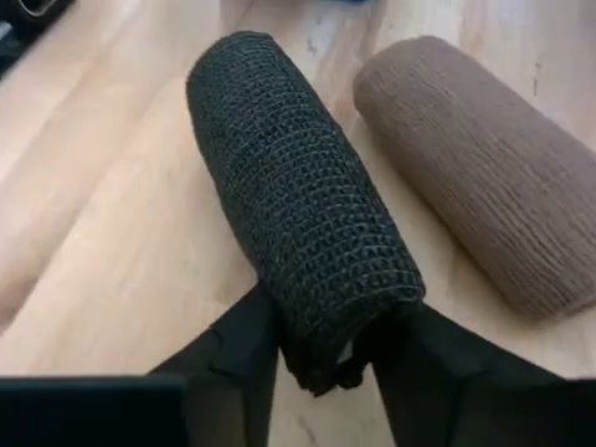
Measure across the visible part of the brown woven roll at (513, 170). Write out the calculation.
Real span ≈ 4.6 cm
Edges: (459, 241), (551, 122)
Span in the image = √((551 − 459)² + (241 − 122)²) = 150 px
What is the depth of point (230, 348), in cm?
6.8
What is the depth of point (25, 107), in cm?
19.5
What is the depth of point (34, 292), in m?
0.14
